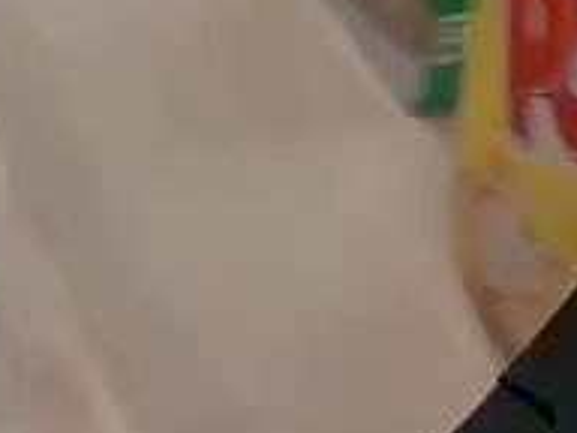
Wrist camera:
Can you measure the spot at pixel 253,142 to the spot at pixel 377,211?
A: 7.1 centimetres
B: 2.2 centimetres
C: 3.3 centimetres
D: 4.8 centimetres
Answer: C
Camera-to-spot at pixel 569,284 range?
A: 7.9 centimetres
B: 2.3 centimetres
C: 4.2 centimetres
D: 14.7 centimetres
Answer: D
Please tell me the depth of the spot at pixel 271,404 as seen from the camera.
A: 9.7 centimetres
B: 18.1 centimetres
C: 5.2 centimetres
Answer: B
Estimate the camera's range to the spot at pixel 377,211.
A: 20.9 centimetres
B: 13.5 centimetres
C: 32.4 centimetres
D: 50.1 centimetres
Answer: A
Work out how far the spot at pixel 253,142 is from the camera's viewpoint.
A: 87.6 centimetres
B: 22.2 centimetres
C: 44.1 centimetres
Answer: B
